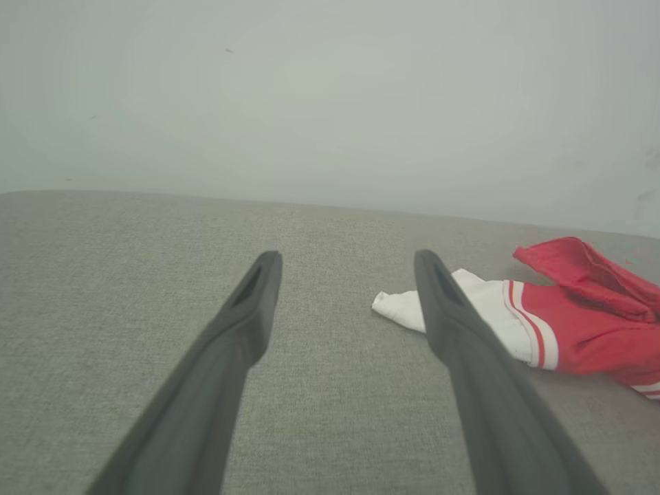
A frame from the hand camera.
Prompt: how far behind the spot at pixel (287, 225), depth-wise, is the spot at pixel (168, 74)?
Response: 11.5 cm

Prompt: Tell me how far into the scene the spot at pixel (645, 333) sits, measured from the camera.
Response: 21.5 cm

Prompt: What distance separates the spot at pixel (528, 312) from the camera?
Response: 26.6 cm

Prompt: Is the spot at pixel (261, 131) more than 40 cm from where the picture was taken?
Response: Yes

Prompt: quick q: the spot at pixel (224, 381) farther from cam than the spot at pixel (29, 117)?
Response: No

